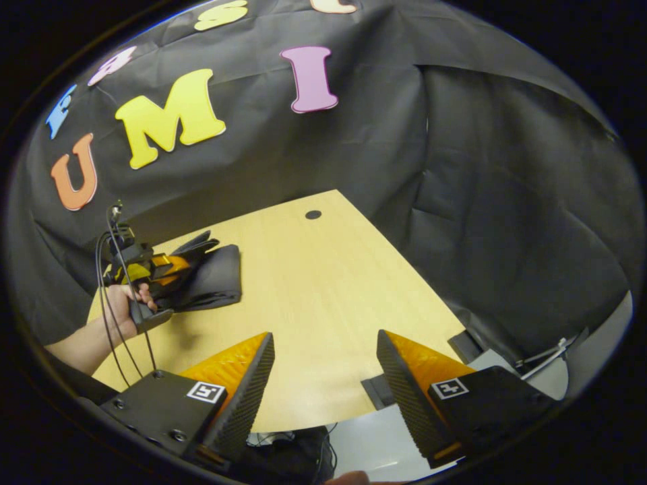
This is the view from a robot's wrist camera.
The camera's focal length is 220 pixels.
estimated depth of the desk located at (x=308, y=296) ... 43.9 cm.
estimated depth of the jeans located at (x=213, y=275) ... 47.3 cm.
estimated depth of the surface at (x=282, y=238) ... 61.5 cm.
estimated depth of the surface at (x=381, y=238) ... 54.6 cm.
